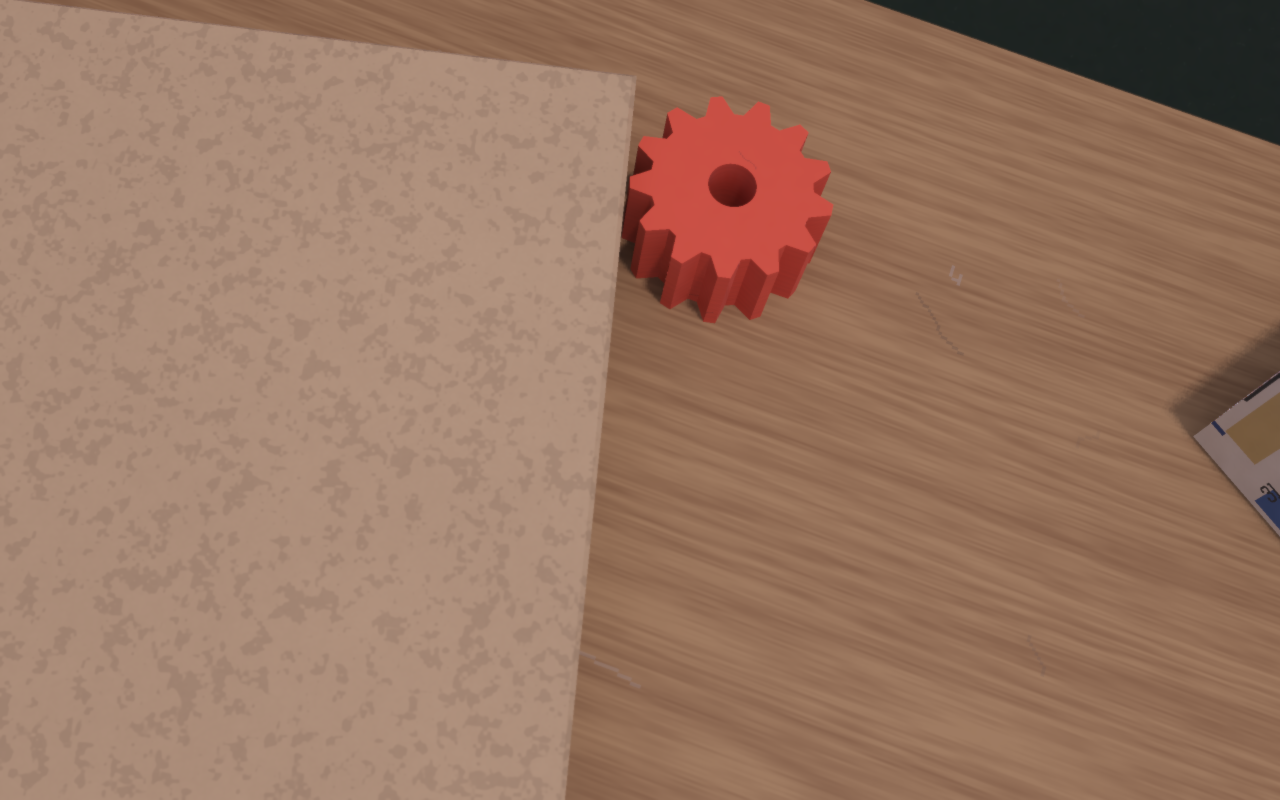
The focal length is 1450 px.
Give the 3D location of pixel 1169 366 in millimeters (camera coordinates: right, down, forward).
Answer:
(95, -6, 260)

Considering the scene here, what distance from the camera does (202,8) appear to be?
0.27m

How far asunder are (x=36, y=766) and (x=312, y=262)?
0.08 meters

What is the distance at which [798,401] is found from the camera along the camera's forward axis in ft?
0.82

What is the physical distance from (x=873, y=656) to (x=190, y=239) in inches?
5.02

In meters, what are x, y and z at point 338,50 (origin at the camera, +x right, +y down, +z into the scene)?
(-0.050, -0.058, 0.239)

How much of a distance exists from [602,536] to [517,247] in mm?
50

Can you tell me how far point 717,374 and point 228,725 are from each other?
0.10 meters

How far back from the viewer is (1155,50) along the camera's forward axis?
2.155 feet

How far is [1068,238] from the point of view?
0.27m

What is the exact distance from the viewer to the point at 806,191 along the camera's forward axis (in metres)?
0.24

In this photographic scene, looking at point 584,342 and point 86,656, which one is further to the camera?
point 584,342

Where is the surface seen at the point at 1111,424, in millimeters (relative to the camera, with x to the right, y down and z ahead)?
(83, 4, 255)

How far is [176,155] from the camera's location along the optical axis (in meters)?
0.23

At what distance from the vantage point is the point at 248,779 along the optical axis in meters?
0.20

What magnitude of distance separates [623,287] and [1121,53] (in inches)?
19.28

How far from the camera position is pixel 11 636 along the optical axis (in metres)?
0.20

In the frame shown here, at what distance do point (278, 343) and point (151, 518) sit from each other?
32 mm

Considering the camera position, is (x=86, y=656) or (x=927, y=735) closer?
(x=86, y=656)

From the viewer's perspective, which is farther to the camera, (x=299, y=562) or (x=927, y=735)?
(x=927, y=735)

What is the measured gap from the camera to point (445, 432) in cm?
21.7
